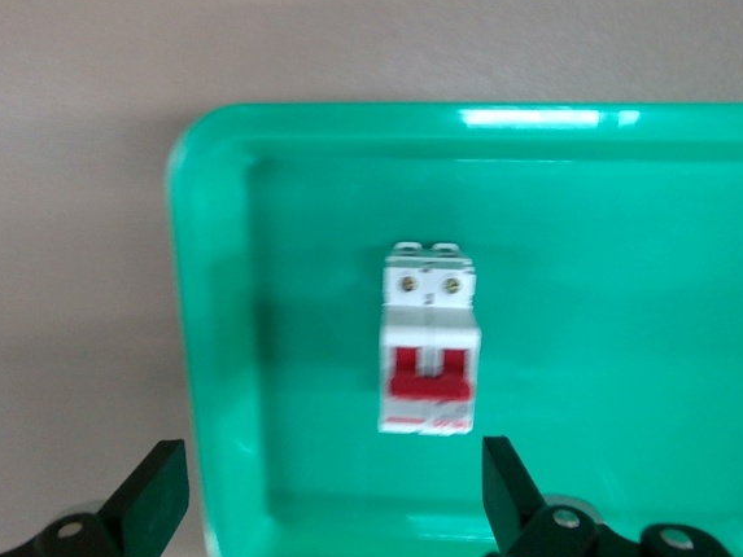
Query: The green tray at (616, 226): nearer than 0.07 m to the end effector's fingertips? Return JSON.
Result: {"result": false}
